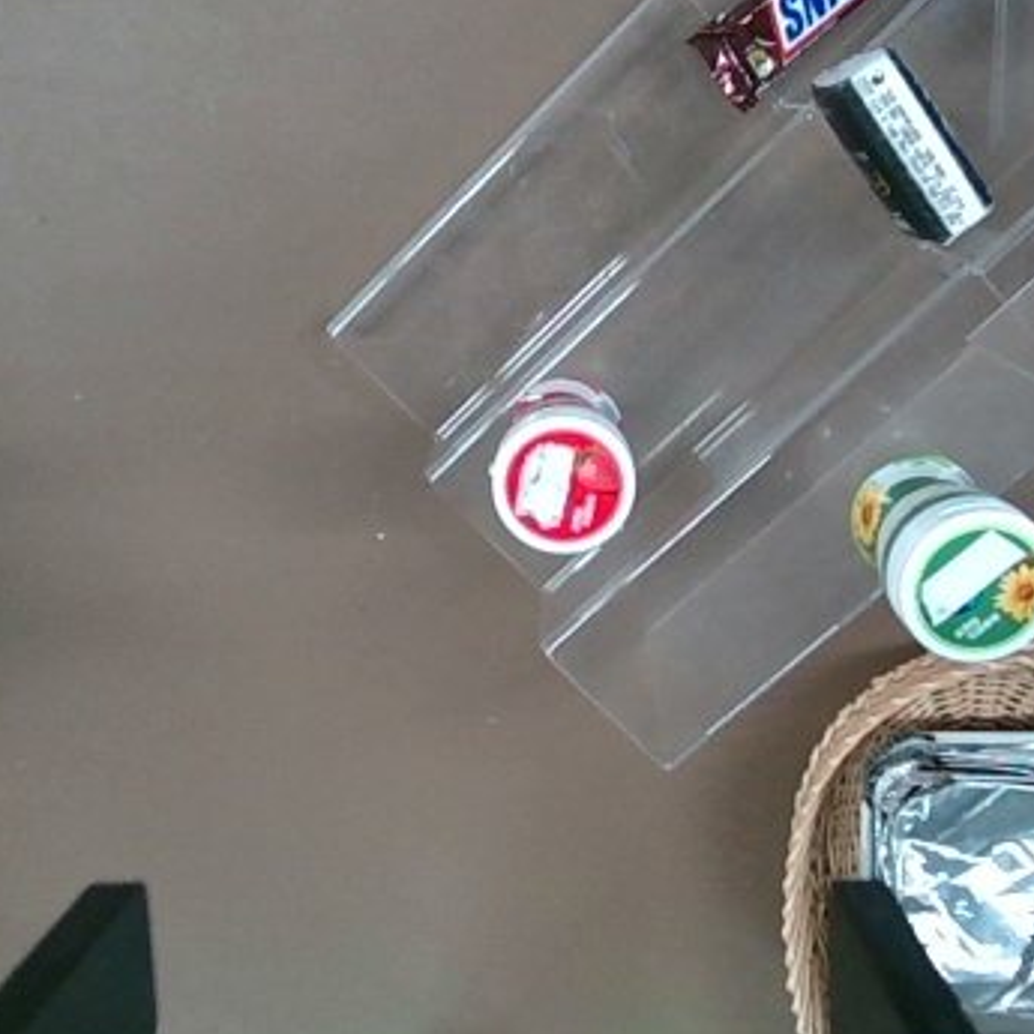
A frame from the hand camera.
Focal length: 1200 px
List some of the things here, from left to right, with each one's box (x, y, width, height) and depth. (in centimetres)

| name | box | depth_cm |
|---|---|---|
| white red round container | [492, 378, 143, 176] | 41.0 |
| chocolate candy bar | [812, 48, 180, 195] | 40.8 |

